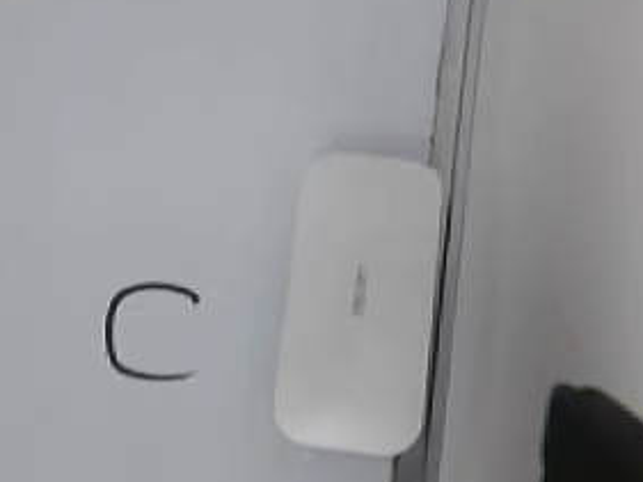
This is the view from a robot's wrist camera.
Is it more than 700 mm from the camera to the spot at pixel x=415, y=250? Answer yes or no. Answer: no
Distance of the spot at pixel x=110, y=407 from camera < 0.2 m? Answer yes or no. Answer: no
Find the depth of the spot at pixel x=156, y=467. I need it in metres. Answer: about 0.470 m
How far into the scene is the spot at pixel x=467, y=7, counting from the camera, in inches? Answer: about 21.2 in
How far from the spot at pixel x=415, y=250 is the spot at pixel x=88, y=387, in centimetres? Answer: about 15.4 cm
